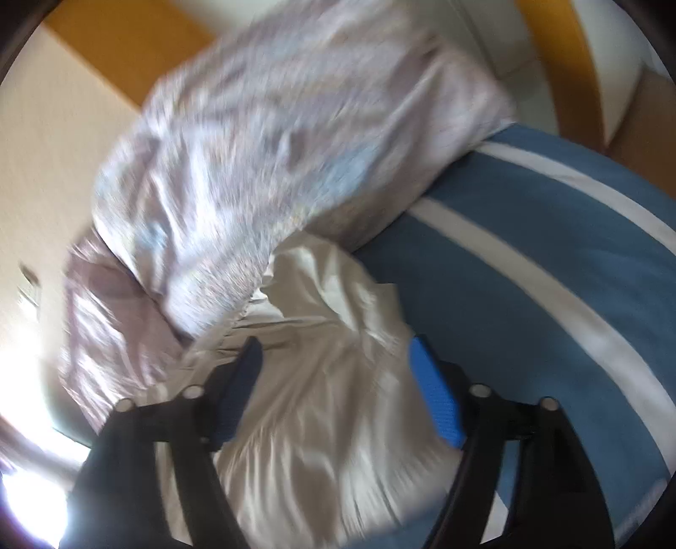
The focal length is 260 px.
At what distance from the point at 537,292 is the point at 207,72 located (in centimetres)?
36.7

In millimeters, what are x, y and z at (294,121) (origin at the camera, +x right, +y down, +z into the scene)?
(-41, -147, 213)

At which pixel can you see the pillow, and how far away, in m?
[275, 148], 0.218 m

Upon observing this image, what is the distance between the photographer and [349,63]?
19.7 centimetres

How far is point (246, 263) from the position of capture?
26.8cm

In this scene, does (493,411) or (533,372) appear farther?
(533,372)

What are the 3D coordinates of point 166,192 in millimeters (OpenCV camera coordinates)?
(-197, -97, 240)

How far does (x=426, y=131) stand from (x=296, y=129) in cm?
14.0

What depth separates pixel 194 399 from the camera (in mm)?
67

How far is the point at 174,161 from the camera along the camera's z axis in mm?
219

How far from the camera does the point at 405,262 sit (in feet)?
0.743

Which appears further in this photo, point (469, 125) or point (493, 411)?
point (469, 125)

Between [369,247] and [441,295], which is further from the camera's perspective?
[369,247]

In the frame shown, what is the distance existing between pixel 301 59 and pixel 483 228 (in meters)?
0.235

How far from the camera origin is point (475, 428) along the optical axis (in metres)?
0.057

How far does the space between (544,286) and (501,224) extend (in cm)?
6.8

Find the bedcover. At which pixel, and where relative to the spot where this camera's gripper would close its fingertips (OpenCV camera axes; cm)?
(549, 275), offset (14.4, -3.7, 0.3)

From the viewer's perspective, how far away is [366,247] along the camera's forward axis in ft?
0.897

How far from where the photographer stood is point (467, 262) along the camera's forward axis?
0.184 meters

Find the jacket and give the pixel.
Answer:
(330, 422)
